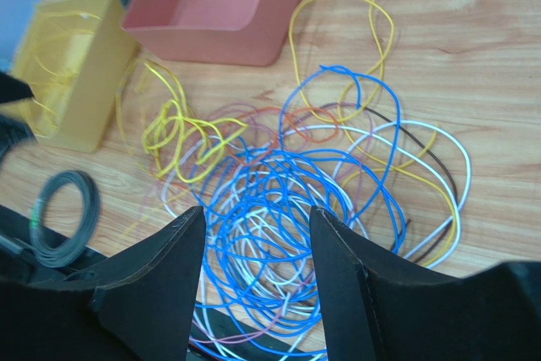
Q: In order to align with the pink tray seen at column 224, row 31, should the arm translate left or right?
[A] right
[B] left
A: B
Q: Looking at this photo, what's the depth of the pink tray?
[A] 11.2 inches
[B] 20.9 inches
A: A
